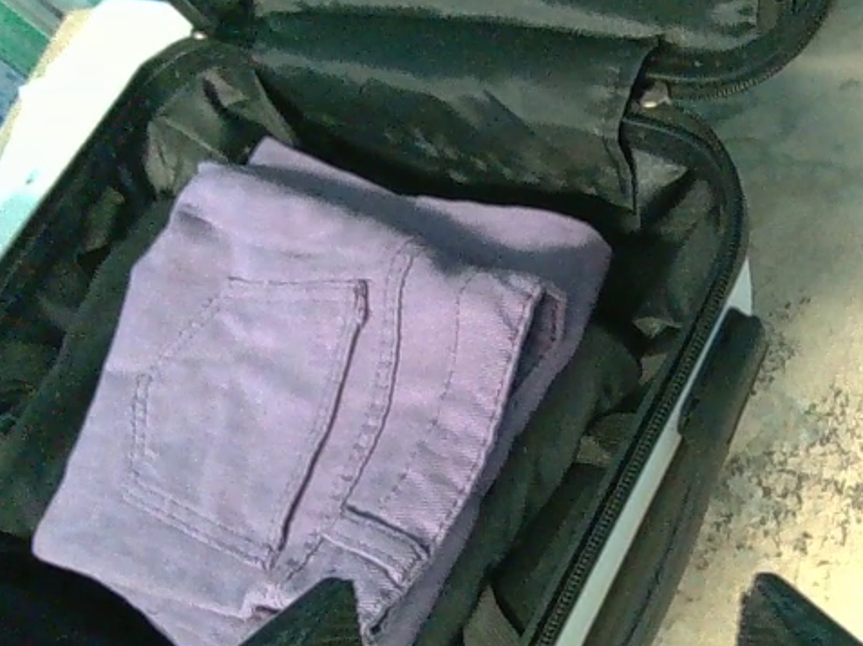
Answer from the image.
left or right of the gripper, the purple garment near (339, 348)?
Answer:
left
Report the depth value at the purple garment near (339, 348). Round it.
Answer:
12 in
